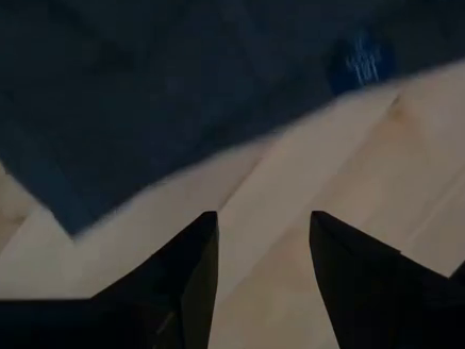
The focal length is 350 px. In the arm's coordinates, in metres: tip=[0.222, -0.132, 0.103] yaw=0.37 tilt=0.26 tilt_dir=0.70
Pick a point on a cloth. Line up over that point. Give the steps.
Cloth: pixel (162, 67)
Going straight down, the gripper lands at: (214, 154)
Error right in the picture ≈ -0.027 m
Error up in the picture ≈ 0.048 m
Picture right, in the arm's axes = (cos(yaw), sin(yaw)) = (cos(0.37), sin(0.37)) = (0.932, 0.362)
Picture up, in the arm's axes = (-sin(yaw), cos(yaw)) = (-0.362, 0.932)
Move = error right × picture right + error up × picture up = -0.027 × (0.932, 0.362) + 0.048 × (-0.362, 0.932) = (-0.043, 0.035) m
New position = tip + move = (0.222, -0.132) + (-0.043, 0.035) = (0.179, -0.097) m
Length of the move = √((-0.043)² + 0.035²) = 0.055 m
Lined up before the move (within 0.02 m)? 0.055 ≥ 0.02, so no
